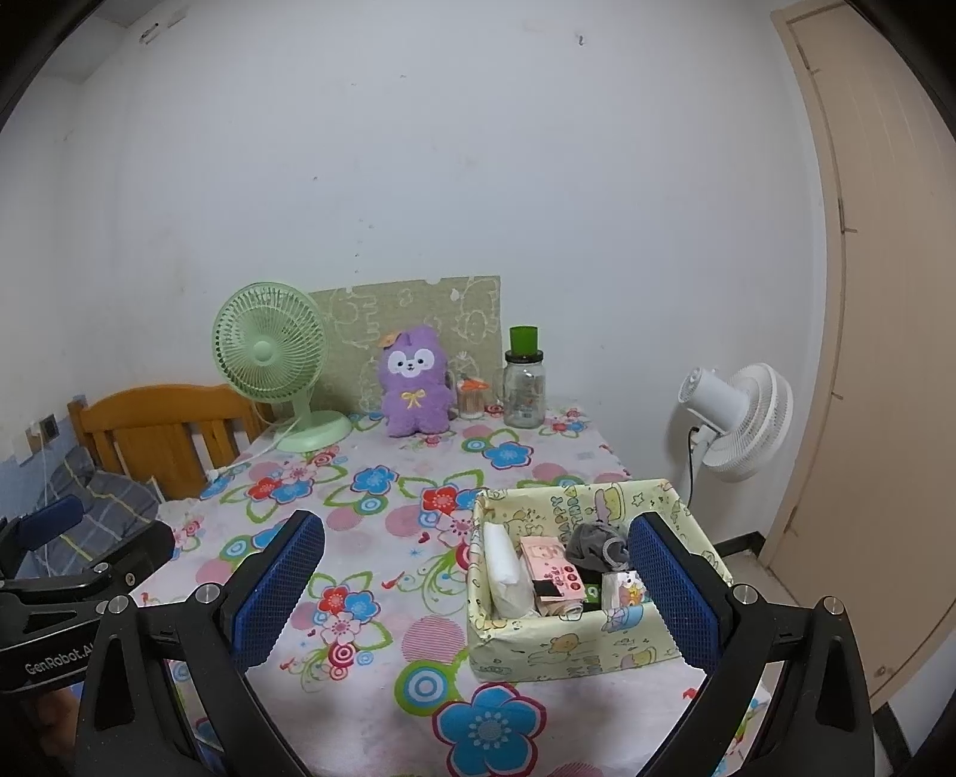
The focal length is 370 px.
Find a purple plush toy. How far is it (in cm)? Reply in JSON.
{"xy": [416, 400], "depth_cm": 67.7}
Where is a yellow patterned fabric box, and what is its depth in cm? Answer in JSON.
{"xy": [529, 648], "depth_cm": 20.0}
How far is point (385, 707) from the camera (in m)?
0.22
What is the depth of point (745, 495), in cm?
99.6
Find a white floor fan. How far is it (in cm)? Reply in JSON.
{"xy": [745, 413], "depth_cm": 64.7}
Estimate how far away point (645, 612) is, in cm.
19.5
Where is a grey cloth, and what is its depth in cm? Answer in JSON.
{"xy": [596, 548], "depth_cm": 28.3}
